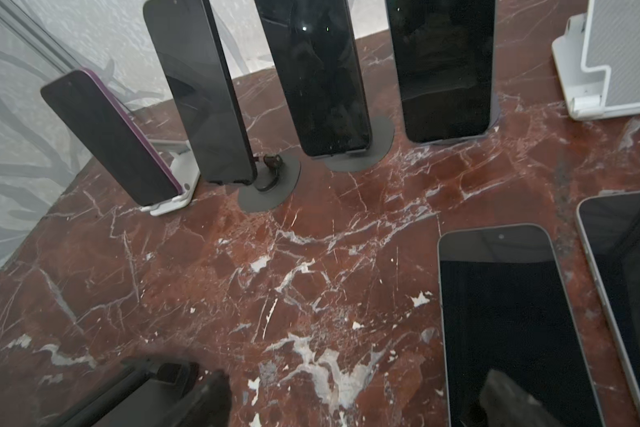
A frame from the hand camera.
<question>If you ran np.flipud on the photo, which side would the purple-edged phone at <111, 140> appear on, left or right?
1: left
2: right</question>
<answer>1</answer>
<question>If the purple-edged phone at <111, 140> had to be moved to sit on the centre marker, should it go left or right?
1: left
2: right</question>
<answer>2</answer>
